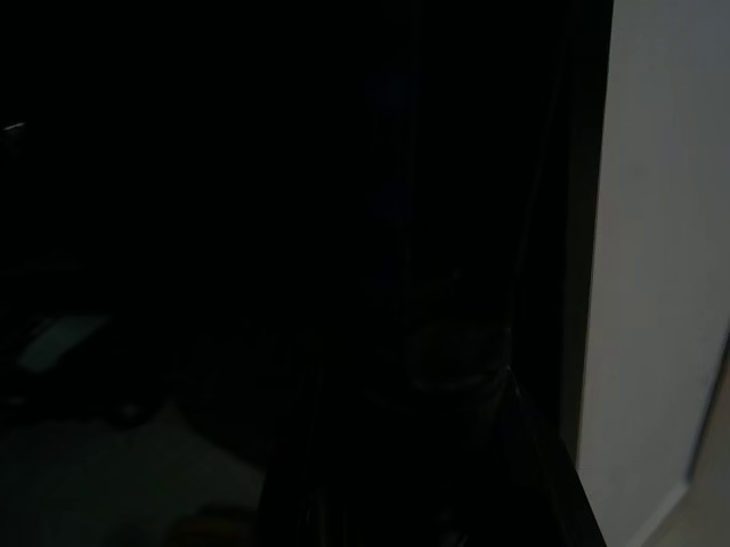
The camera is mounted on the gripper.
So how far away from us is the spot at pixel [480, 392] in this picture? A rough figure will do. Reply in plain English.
The distance between the lens and the spot at pixel [480, 392] is 73 millimeters.
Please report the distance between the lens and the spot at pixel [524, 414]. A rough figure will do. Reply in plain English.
Relative to the camera, the spot at pixel [524, 414] sits at a depth of 72 millimeters.
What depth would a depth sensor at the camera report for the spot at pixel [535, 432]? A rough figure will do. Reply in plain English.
The estimated depth of the spot at pixel [535, 432] from the camera is 71 millimeters.
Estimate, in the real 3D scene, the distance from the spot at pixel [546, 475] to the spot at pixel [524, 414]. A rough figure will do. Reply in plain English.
The direct distance between the spot at pixel [546, 475] and the spot at pixel [524, 414] works out to 9 millimeters.
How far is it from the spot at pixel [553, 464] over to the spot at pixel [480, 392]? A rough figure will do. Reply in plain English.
The 3D distance between the spot at pixel [553, 464] and the spot at pixel [480, 392] comes to 15 millimeters.
